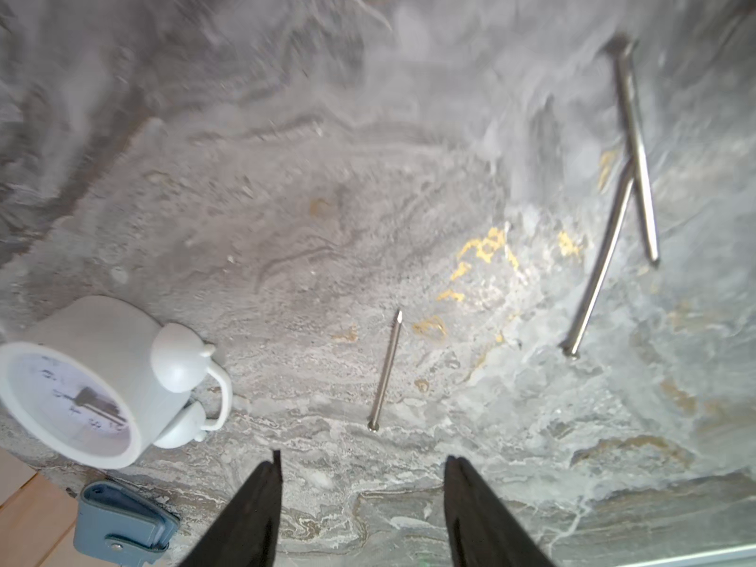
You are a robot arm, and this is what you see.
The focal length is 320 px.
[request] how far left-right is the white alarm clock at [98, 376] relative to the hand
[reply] 4.9 in left
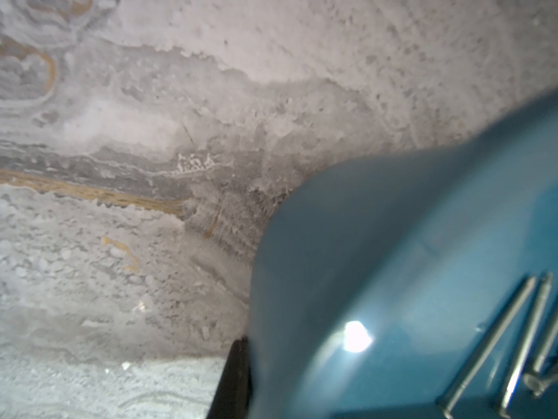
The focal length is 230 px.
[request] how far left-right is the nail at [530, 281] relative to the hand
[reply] 4.9 in right
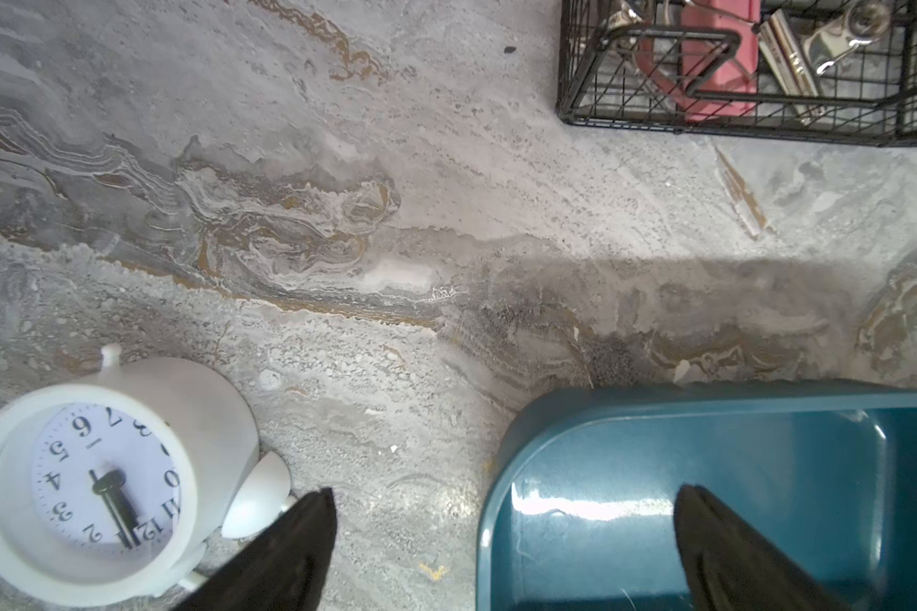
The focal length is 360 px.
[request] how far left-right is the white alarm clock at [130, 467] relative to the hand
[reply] 6.3 in left
